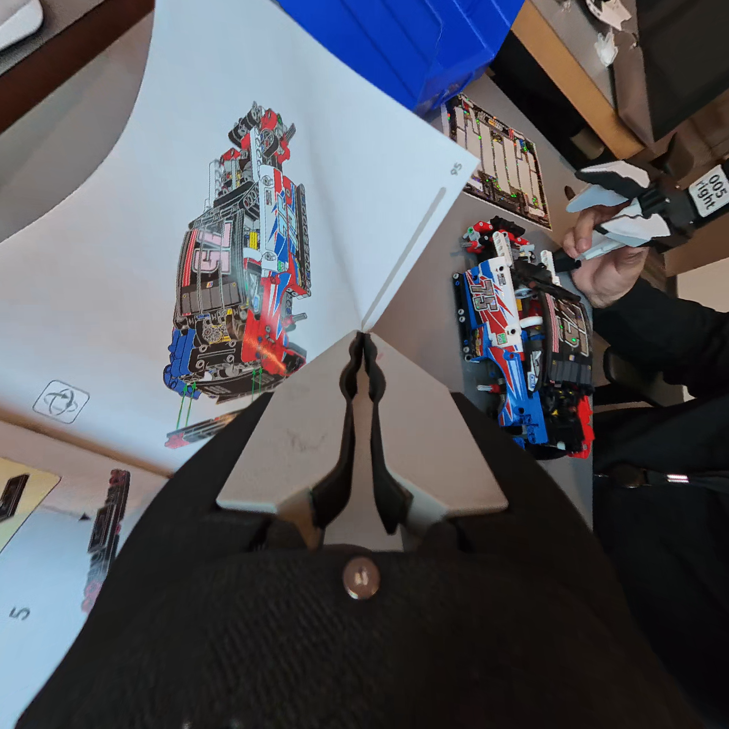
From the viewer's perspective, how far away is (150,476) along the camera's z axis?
0.477ft

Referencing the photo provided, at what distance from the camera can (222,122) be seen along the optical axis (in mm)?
140

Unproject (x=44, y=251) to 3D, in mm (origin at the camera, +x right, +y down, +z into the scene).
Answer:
(-162, -57, 155)

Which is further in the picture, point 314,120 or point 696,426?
point 696,426

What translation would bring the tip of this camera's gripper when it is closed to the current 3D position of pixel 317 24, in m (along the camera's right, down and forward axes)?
(-0.044, -0.303, 0.133)

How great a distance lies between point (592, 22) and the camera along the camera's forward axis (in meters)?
0.50

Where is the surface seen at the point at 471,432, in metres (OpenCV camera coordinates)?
(0.029, 0.018, 0.082)

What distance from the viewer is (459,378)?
29.9 cm

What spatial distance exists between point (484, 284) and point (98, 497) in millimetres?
316

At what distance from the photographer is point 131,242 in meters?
0.18

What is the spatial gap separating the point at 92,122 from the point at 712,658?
2.137 ft

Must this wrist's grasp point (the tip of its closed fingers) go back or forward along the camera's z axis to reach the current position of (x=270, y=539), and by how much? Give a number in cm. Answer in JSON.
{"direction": "back", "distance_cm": 9.4}

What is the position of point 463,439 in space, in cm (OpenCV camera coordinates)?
(2.6, 1.9, 8.0)

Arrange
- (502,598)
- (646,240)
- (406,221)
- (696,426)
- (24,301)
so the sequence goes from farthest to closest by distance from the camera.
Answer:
(696,426) > (646,240) > (24,301) > (406,221) > (502,598)

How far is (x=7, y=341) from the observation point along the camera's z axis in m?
0.14

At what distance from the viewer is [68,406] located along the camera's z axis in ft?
0.46

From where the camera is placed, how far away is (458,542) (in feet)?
0.19

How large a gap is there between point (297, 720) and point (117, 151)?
11.08 inches

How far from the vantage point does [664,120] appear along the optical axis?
0.98 m

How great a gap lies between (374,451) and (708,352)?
2.037 ft

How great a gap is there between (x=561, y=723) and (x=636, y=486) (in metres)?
0.43

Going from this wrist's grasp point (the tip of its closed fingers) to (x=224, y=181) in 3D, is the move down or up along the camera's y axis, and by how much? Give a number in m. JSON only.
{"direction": "up", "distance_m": 0.106}

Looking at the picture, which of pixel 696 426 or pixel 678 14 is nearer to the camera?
pixel 696 426

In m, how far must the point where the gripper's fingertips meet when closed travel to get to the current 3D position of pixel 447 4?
0.47

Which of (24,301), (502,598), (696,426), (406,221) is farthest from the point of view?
(696,426)

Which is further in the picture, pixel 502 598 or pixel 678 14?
pixel 678 14

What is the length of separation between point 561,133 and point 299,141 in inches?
25.94
